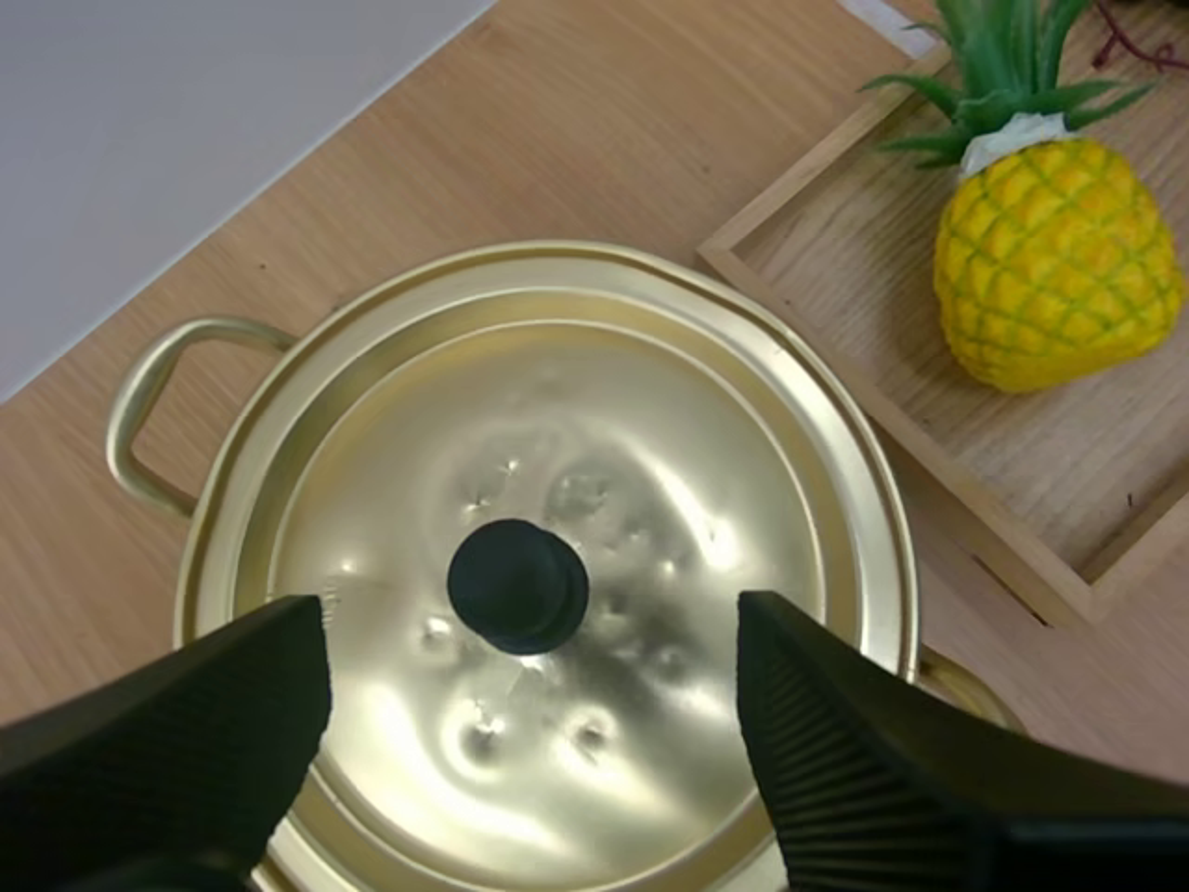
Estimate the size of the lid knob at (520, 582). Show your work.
Physical size ≈ 2.4 cm
Edge pixels: (491, 642), (545, 532)
Apparent size = √((545 - 491)² + (642 - 532)²) = 123 px
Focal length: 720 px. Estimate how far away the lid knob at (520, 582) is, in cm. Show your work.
Distance = focal length × physical size / apparent size = 720 × 2.4 / 123 = 14.0 cm
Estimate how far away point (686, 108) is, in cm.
27.5
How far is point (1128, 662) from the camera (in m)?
0.216
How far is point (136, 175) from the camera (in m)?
0.290
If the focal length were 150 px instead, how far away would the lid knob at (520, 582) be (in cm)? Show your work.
Distance = focal length × physical size / apparent size = 150 × 2.4 / 123 = 2.9 cm
